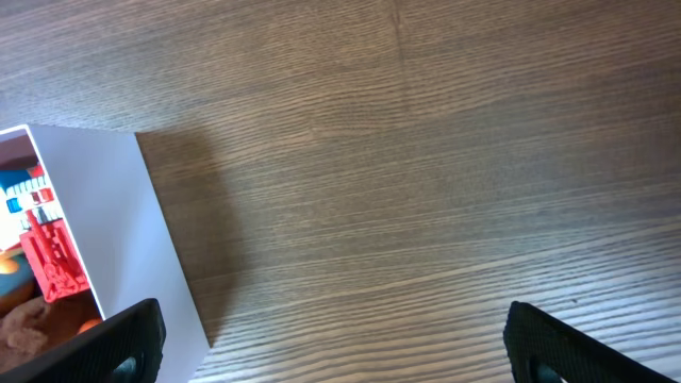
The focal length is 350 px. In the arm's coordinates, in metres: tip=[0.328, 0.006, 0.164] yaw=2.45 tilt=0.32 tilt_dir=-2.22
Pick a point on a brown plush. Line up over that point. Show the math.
Brown plush: at (38, 325)
Spot straight below the gripper: (341, 211)
Error right in the image ≈ -0.206 m
Error up in the image ≈ -0.072 m
Image right, in the arm's axes = (cos(yaw), sin(yaw)) = (cos(2.45), sin(2.45)) = (-0.770, 0.638)
Image up, in the arm's axes = (-sin(yaw), cos(yaw)) = (-0.638, -0.770)
Move = error right × image right + error up × image up = -0.206 × (-0.770, 0.638) + (-0.072) × (-0.638, -0.770) = (0.205, -0.076) m
New position = tip + move = (0.328, 0.006) + (0.205, -0.076) = (0.533, -0.070) m
Length of the move = √(0.205² + (-0.076)²) = 0.219 m
Lined up to begin with (within 0.02 m)? 0.219 ≥ 0.02, so no
